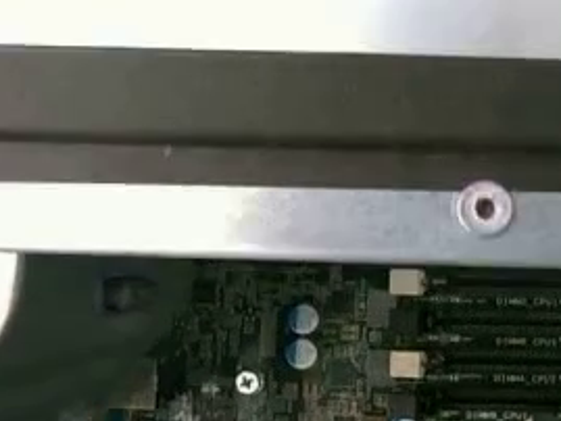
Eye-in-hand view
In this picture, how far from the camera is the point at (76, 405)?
That's 15 centimeters.
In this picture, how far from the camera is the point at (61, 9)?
Around 26 centimeters.
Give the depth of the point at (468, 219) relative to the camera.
About 7 centimeters from the camera.
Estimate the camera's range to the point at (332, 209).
Somewhere near 7 centimeters.
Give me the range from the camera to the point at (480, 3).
25 centimeters from the camera.
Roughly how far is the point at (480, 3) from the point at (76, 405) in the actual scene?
They're about 17 centimeters apart.
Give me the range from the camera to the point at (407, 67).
It's about 7 centimeters away.
